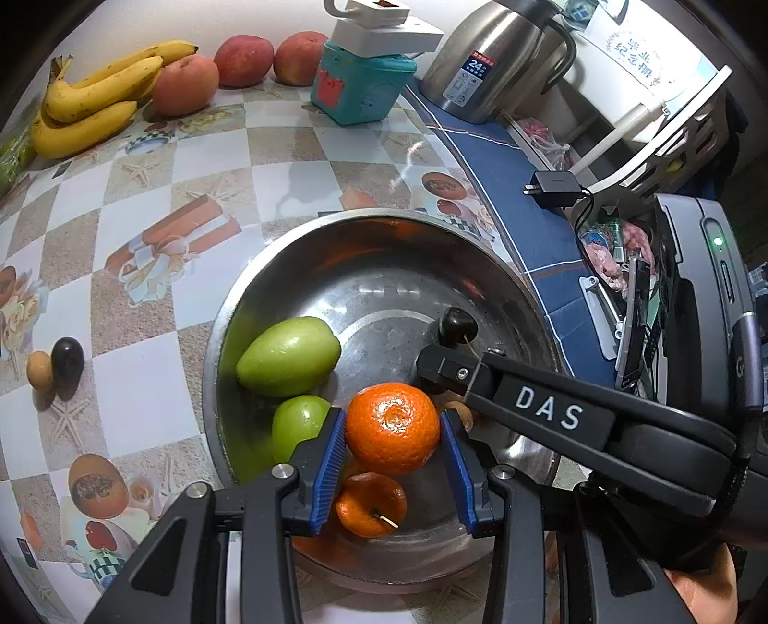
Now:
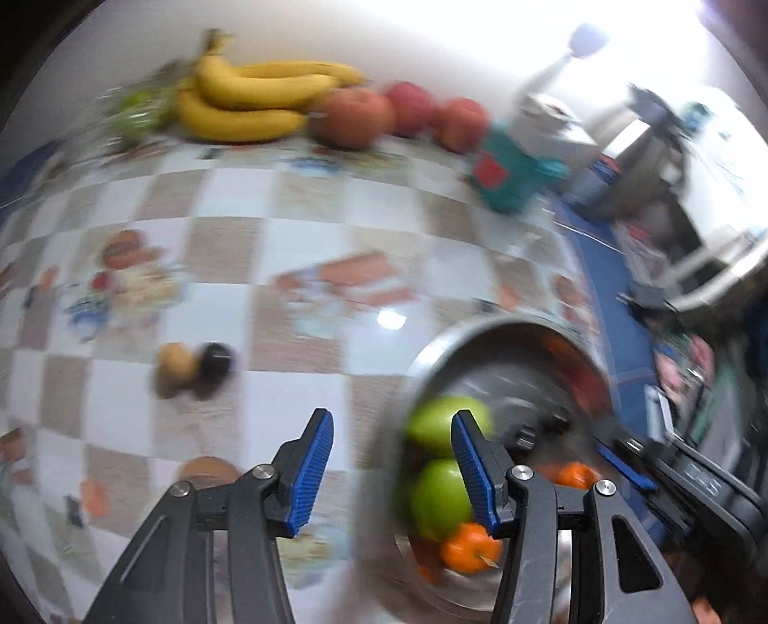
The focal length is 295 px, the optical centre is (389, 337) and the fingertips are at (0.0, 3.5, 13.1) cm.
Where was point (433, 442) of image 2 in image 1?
[267, 381]
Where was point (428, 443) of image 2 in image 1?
[263, 384]
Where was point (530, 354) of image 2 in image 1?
[398, 257]
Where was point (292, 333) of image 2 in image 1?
[125, 306]
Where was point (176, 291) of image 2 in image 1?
[37, 306]
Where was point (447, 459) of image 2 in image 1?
[297, 397]
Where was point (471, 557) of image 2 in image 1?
[368, 518]
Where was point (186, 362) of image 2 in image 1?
[43, 368]
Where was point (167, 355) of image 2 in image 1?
[29, 367]
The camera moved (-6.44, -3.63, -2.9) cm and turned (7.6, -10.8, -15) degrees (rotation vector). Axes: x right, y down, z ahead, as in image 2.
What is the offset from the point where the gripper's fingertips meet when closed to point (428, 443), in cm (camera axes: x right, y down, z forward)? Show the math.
Match in image 1: (263, 384)
Lens distortion: too large to triangulate
Depth ≈ 16.1 cm
Right of the camera ≈ 2.3 cm
Down from the camera ≈ 6.1 cm
Offset = (right, down, depth) − fingertips = (2.3, 6.1, 16.1) − (0.0, 3.5, 13.1) = (2.3, 2.6, 3.0) cm
Between the fingers? no
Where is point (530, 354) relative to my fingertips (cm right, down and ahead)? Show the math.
Match in image 1: (398, 257)
Lens distortion: too large to triangulate
Depth ≈ 23.0 cm
Right of the camera ≈ 11.9 cm
Down from the camera ≈ 1.4 cm
Offset = (right, down, depth) − fingertips = (11.9, 1.4, 23.0) − (0.0, 3.5, 13.1) = (11.9, -2.1, 9.9) cm
Between the fingers? no
